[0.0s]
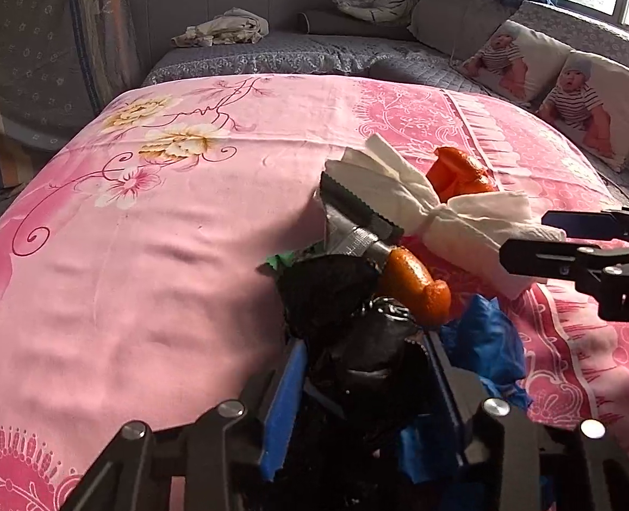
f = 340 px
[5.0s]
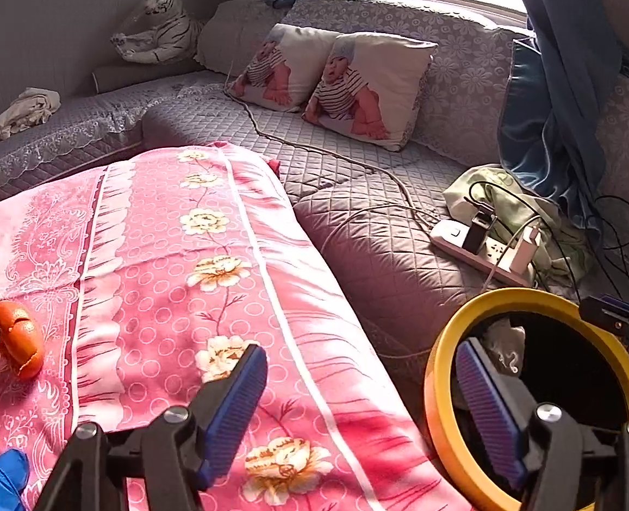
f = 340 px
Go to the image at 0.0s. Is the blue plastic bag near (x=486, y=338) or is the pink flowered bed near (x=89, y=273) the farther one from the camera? The pink flowered bed.
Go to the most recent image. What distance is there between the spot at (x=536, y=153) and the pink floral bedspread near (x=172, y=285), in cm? 80.1 centimeters.
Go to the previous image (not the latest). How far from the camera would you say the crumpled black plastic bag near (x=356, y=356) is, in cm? 11.1 centimeters.
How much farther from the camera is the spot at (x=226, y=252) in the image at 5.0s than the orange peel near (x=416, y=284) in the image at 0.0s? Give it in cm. 15.1 centimeters.
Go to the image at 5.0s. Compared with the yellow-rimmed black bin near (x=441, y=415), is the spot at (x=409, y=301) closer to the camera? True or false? False.
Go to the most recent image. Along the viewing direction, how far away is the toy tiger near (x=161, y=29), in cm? 156.4 centimeters.
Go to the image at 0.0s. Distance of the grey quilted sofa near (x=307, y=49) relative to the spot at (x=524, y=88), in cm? 89.6 centimeters.
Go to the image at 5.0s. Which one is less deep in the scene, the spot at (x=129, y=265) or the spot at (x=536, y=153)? The spot at (x=129, y=265).
